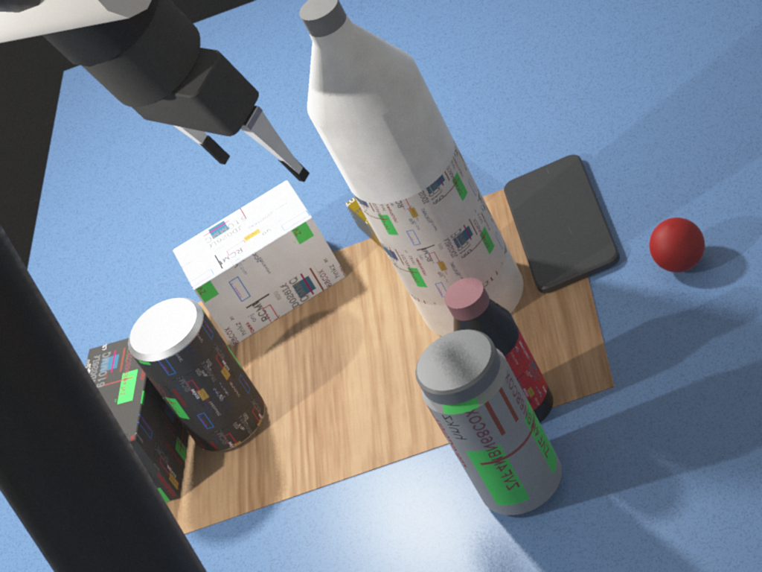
Query: Is pixel (734, 13) nearer the camera than the ball near (676, 244), or is it the reverse? Tell me briefly.
Result: Going with the ball near (676, 244).
Query: How far would I have to move to get from the bottle near (403, 165) to the phone near (560, 224) in a straight line? Give it in feet. Tell me briefly.
Result: The distance is about 0.7 feet.
Query: Is the can near (196, 374) more than 3 feet from where the picture was taken? Yes or no?
Result: yes
Query: For pixel (22, 59) and pixel (446, 320), which is farther from the camera? Tell me briefly.
Result: Pixel (22, 59), by depth.
Query: Find the distance between the bottle near (403, 165) and the camera. Give it in feet. Tell me briefly.
Result: I'd estimate 4.5 feet.
Query: Now determine: pixel (73, 491) or pixel (350, 363), which is farther from the camera? Tell me briefly.
Result: Pixel (350, 363).
